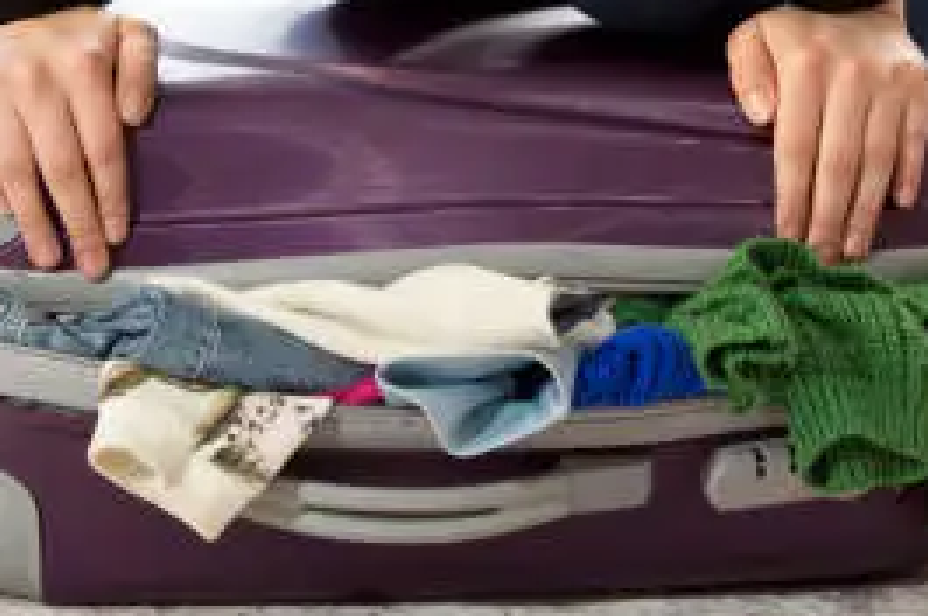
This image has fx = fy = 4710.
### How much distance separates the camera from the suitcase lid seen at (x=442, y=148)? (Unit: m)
about 2.451 meters

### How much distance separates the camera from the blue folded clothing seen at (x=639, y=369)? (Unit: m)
about 2.424 meters

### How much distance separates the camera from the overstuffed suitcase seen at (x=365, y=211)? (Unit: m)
about 2.446 meters

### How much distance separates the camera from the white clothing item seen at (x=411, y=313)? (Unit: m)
about 2.418 meters

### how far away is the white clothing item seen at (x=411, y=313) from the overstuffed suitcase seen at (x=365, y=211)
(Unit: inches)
about 2.5 inches

